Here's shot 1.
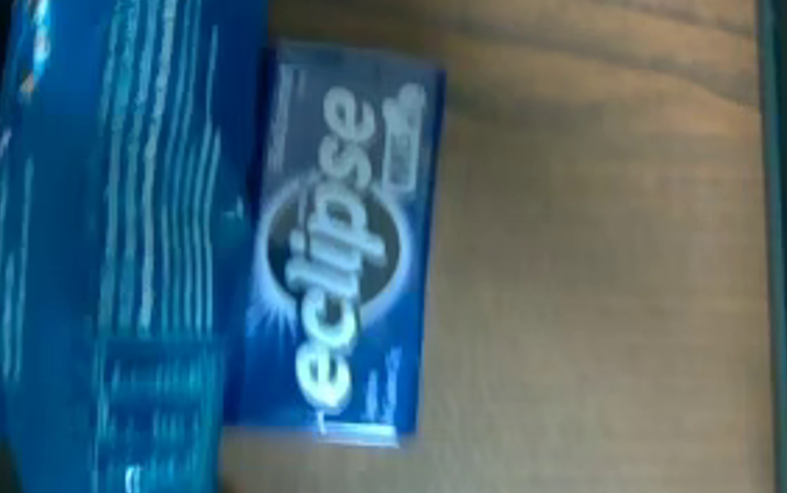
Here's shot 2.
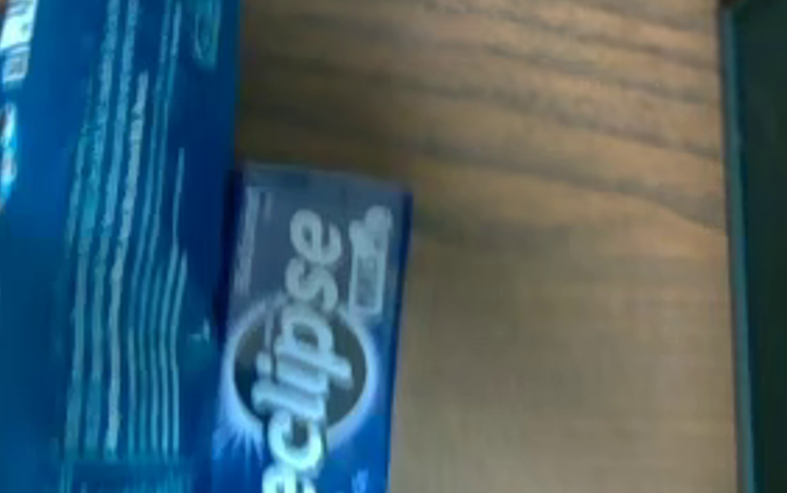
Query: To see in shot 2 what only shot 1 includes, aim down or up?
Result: down
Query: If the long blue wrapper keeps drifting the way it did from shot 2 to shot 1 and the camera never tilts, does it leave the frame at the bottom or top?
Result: top
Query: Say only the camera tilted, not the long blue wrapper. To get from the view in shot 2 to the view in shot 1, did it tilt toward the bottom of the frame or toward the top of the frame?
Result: toward the bottom of the frame
